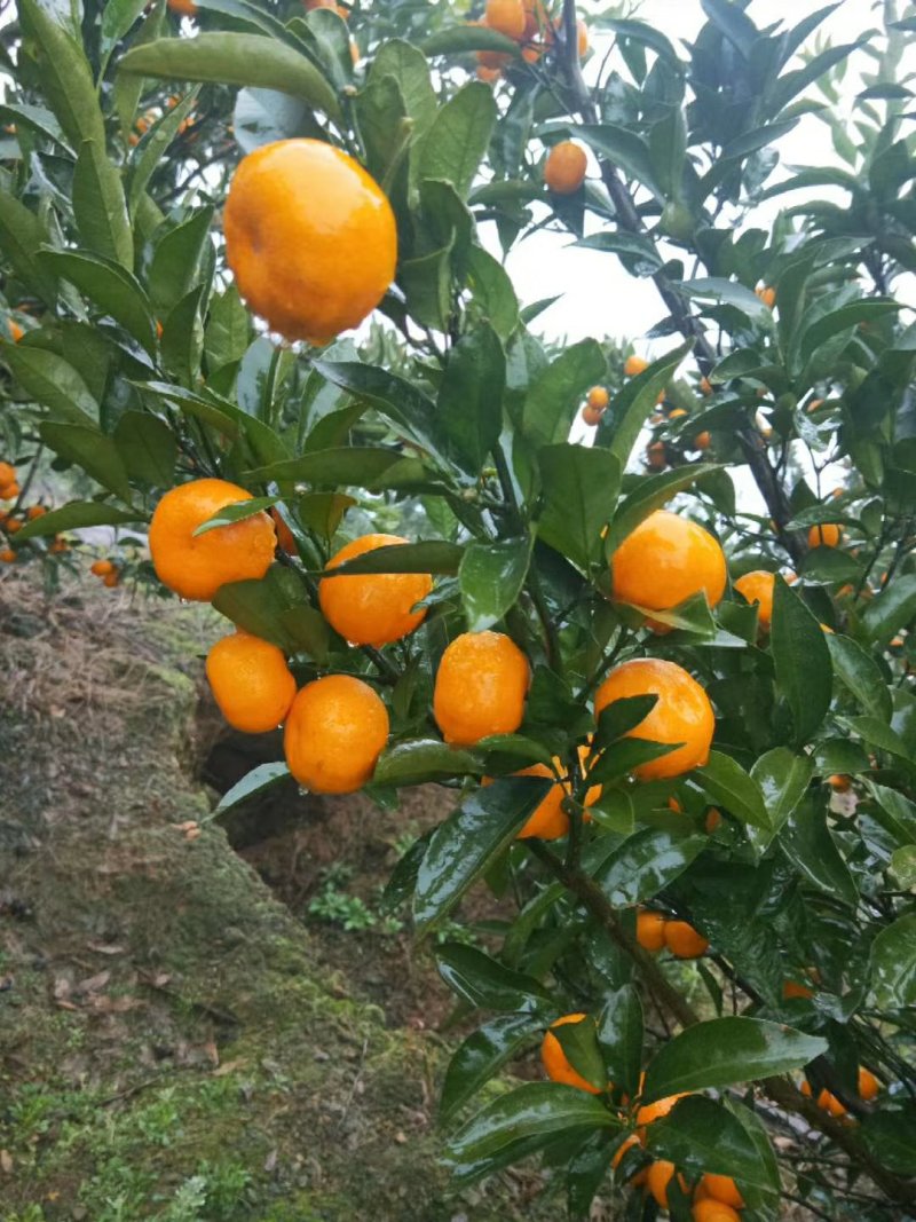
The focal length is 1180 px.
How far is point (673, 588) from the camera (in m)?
0.433
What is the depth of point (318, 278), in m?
0.373
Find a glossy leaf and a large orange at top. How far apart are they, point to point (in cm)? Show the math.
Glossy leaf: pixel (728, 1055), depth ~ 50.3 cm
Large orange at top: pixel (309, 237), depth ~ 36.7 cm
Offset across the image ~ 34.5 cm
Depth offset = 50.3 - 36.7 = 13.6 cm
Total distance = sqrt(offset across the image**2 + depth offset**2) = sqrt(34.5**2 + 13.6**2) = 37.1 cm
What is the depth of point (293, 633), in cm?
49.4
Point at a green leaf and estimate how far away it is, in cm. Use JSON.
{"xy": [234, 65], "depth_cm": 37.4}
